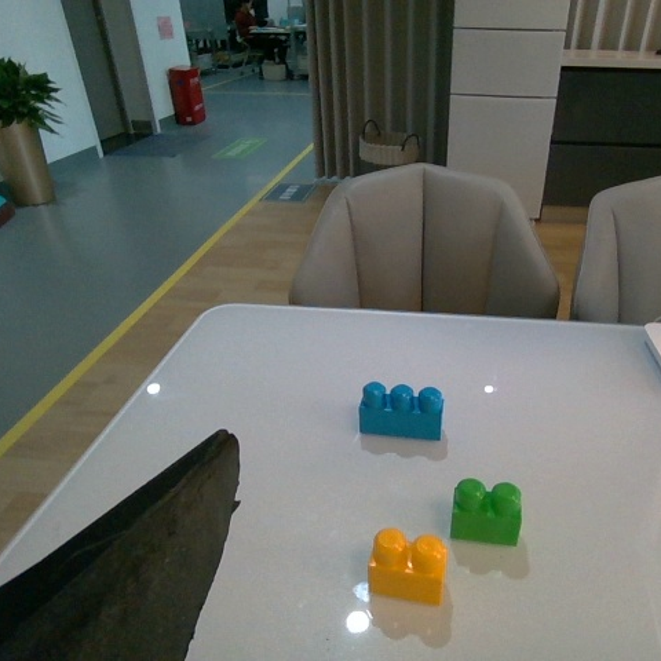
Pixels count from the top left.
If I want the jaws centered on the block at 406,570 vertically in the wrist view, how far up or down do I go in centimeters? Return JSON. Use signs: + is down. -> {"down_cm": 31.8}
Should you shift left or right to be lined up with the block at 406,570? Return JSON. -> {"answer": "left"}
